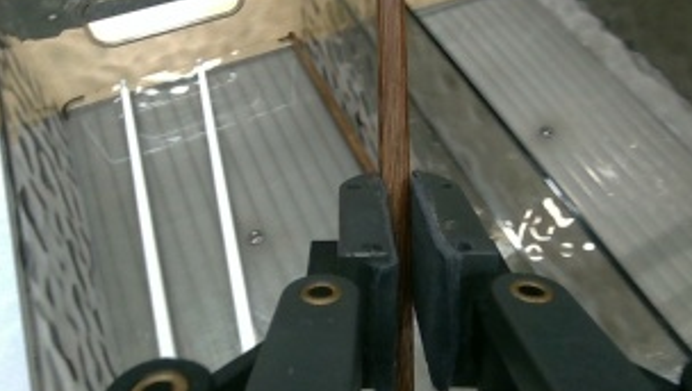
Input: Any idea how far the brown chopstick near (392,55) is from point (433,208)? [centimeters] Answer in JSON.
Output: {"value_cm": 3.2}
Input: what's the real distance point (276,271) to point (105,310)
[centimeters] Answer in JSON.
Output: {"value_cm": 7.8}
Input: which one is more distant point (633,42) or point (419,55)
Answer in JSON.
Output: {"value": "point (633,42)"}
